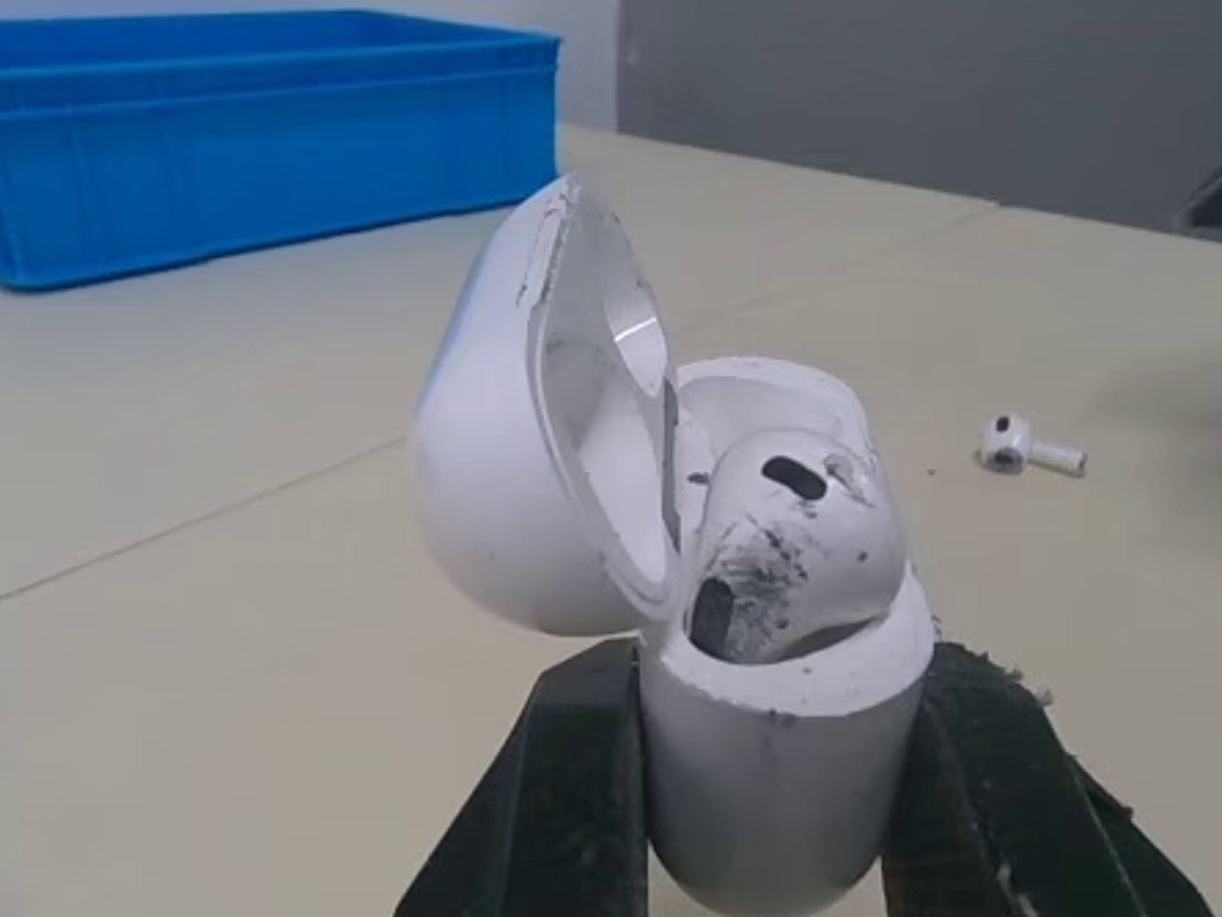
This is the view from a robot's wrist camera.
Suppose the lid stays put and the earbud @ [800, 550] is blown away from it. Would the earbud @ [800, 550] drift to the right in the photo?
yes
If a sideways scanning beam hits the earbud @ [800, 550] after the lid, is it travelling toward the left or right?
right
